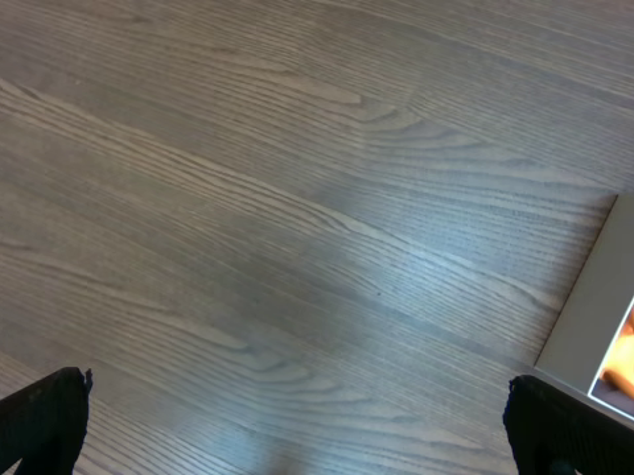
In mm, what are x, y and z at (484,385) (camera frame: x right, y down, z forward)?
(165, 147, 429)

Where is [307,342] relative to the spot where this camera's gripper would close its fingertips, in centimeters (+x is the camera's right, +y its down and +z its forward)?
(-0.6, 7.4, 34.5)

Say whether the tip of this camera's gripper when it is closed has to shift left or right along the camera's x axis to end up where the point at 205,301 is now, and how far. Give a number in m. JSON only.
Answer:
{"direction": "left", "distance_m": 0.113}

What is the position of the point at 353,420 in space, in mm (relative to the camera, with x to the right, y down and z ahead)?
(36, 185, 433)

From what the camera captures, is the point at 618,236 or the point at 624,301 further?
the point at 618,236

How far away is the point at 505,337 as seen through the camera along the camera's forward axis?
16.94 inches

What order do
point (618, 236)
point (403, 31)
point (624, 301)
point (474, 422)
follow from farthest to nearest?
point (403, 31) → point (474, 422) → point (618, 236) → point (624, 301)

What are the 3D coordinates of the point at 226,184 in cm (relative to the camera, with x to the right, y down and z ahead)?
(-9.7, -5.7, 45.4)

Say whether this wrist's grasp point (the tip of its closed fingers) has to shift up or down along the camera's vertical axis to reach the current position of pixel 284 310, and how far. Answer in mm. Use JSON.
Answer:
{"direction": "down", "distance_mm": 42}

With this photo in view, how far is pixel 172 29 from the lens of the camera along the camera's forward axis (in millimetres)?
468

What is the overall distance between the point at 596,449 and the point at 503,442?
0.417 meters

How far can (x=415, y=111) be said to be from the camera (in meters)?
0.449

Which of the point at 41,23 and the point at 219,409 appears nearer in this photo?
the point at 219,409

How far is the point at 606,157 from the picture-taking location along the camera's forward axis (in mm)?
437

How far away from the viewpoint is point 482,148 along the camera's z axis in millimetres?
443

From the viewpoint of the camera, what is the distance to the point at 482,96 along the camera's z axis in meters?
0.447

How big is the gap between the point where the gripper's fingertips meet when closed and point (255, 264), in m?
0.357

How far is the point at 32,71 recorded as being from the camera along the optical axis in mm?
474

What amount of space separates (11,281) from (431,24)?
1.755 feet

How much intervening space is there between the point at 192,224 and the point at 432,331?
27.2 centimetres

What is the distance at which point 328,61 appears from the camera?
0.457 m

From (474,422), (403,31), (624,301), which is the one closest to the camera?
(624,301)

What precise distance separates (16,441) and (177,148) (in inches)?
16.66

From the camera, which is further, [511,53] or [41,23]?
[41,23]

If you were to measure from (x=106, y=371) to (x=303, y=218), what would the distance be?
0.875 feet

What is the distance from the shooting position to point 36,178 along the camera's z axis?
46.5 cm

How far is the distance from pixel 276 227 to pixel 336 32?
0.219 metres
